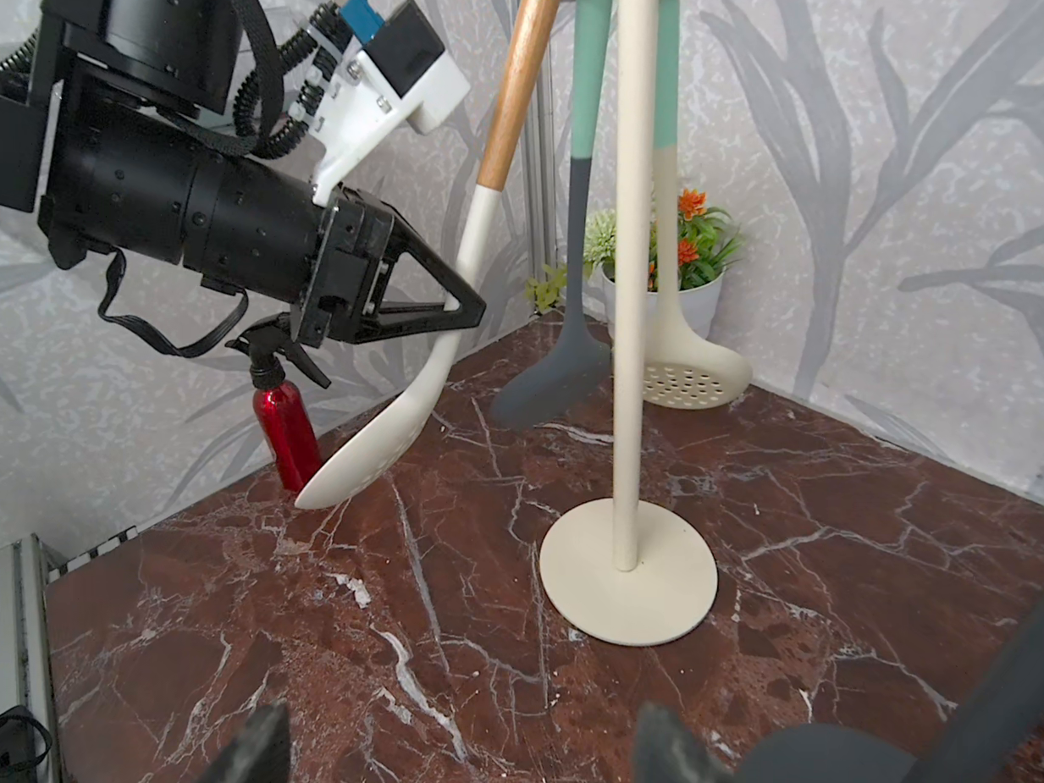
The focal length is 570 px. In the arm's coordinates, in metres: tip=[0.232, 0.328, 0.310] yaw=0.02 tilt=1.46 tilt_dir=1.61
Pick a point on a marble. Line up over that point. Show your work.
Marble: pixel (370, 609)
Going straight down, the gripper lands: below the picture
Offset right in the picture ≈ -0.119 m
Offset up in the picture ≈ 0.262 m
Picture right, in the arm's axes = (cos(yaw), sin(yaw)) = (cos(0.02), sin(0.02)) = (1.000, 0.020)
Picture up, in the arm's axes = (-sin(yaw), cos(yaw)) = (-0.020, 1.000)
Move = offset right · picture right + offset up · picture up = -0.119 · (1.000, 0.020) + 0.262 · (-0.020, 1.000) = (-0.124, 0.260) m
Goal = tip + move = (0.232, 0.328) + (-0.124, 0.260) = (0.108, 0.588) m
Length of the move = √((-0.124)² + 0.260²) = 0.288 m
Lined up to begin with (within 0.02 m)? 0.288 ≥ 0.02, so no
